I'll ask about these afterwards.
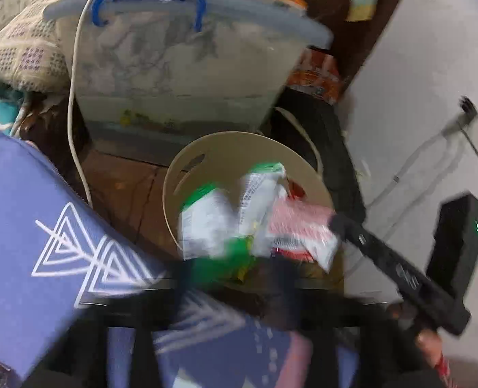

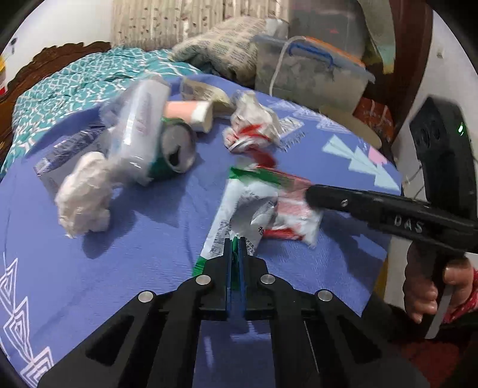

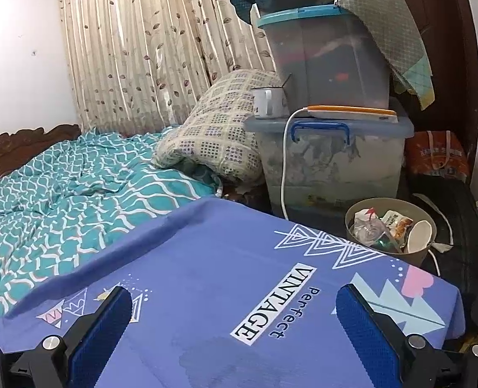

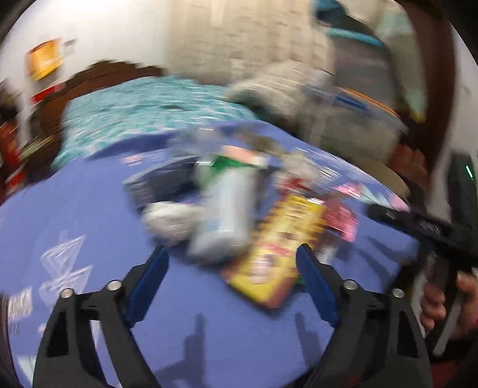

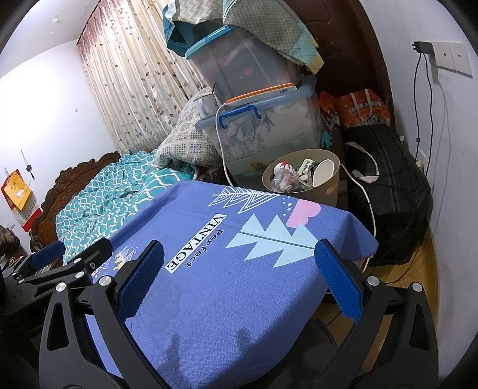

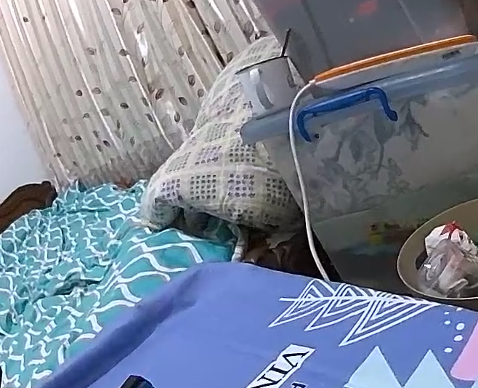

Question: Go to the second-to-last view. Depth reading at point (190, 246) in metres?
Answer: approx. 0.361 meters

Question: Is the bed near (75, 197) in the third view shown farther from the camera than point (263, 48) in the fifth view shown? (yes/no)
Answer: yes

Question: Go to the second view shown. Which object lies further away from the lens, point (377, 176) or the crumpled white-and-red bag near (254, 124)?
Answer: point (377, 176)

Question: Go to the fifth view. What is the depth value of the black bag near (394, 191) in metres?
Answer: approx. 0.494 meters

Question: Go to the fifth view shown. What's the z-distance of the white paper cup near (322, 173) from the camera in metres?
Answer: approx. 0.407 meters

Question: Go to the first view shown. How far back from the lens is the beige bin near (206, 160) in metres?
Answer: approx. 0.298 meters

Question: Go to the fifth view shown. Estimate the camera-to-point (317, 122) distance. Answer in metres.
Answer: approx. 0.603 meters

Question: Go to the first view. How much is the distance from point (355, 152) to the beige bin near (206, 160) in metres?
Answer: approx. 0.806 meters

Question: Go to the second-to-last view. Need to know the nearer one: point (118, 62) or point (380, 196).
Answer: point (380, 196)

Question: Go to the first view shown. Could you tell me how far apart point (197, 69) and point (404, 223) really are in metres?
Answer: approx. 0.719 meters

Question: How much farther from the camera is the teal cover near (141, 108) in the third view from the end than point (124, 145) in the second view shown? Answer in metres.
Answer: 1.033 meters

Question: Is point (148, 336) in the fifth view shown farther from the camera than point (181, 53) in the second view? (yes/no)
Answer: no

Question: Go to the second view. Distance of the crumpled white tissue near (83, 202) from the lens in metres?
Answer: approx. 0.106 meters

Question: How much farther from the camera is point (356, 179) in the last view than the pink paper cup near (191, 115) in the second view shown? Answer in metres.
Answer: 0.466 meters

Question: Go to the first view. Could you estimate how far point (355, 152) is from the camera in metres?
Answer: approx. 0.838 meters

